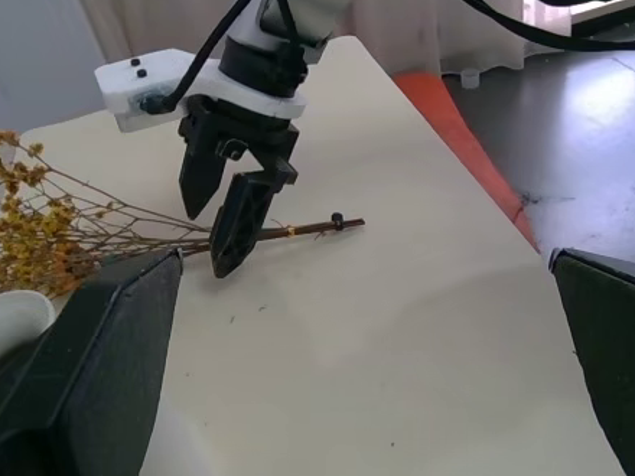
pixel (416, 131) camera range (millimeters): 494
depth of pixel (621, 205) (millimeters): 1391
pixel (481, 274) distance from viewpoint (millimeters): 361
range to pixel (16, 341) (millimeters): 233
